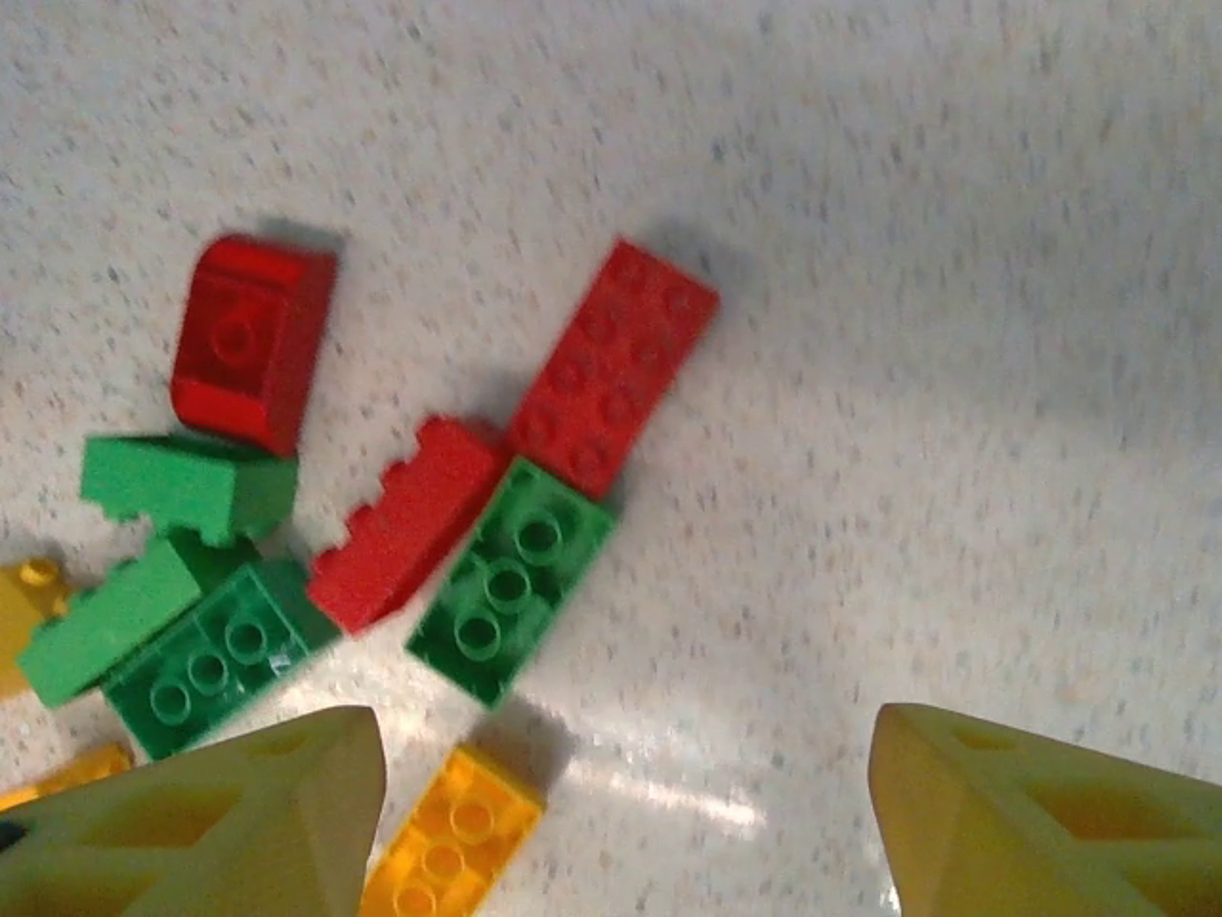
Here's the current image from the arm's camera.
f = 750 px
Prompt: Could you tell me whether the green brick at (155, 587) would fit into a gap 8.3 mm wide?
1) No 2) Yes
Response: 1)

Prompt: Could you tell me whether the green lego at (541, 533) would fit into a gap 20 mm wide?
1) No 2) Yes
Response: 1)

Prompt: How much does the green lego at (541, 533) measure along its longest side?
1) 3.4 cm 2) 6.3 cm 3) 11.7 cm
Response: 2)

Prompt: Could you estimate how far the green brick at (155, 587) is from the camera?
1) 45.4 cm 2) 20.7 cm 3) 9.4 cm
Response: 2)

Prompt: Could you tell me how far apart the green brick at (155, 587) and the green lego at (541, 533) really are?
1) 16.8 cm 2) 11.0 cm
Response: 2)

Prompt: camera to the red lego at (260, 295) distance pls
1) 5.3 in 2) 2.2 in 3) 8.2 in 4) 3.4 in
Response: 3)

